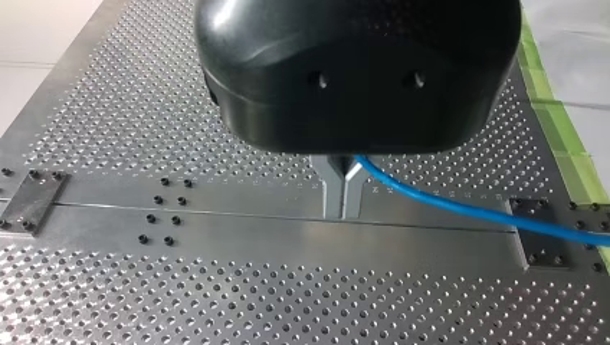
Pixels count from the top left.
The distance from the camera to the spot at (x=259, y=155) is 612mm.
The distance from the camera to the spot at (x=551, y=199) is 570mm.
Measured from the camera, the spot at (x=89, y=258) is 501mm away.
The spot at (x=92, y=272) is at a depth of 489mm.
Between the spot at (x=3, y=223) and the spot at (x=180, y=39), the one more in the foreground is the spot at (x=3, y=223).
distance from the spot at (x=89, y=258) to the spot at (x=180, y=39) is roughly 458mm
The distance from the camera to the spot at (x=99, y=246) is 511mm.
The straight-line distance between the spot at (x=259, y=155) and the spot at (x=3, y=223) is 320mm.
